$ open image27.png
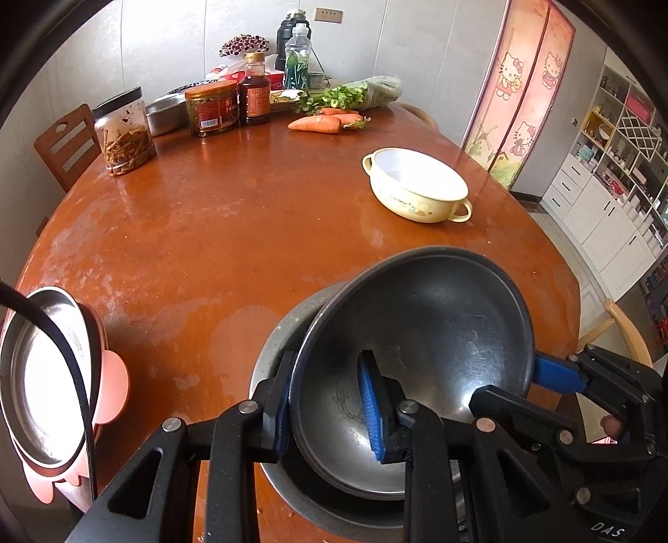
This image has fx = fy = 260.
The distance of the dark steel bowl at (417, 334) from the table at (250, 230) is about 175mm.
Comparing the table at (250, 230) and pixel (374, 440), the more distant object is the table at (250, 230).
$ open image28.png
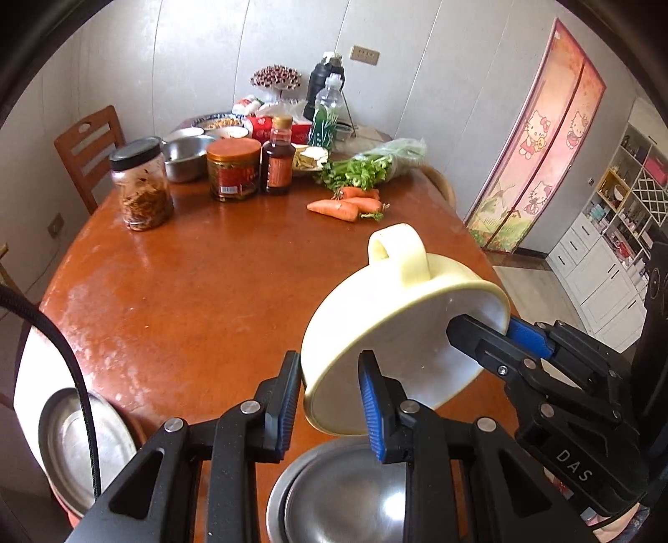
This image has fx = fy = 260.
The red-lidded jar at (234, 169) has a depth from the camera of 373mm.
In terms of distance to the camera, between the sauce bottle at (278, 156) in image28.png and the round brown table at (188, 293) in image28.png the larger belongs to the sauce bottle.
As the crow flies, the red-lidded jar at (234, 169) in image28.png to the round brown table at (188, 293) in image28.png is 224mm.
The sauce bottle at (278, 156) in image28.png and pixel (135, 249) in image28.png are 282mm apart.
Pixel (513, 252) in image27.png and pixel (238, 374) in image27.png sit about 330mm from each other.
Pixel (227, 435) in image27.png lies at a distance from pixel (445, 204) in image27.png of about 246mm.
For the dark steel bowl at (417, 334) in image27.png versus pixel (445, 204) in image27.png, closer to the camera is the dark steel bowl at (417, 334) in image27.png.
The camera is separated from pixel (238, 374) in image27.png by 151mm.
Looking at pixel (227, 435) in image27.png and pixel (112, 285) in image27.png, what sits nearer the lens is pixel (227, 435) in image27.png.
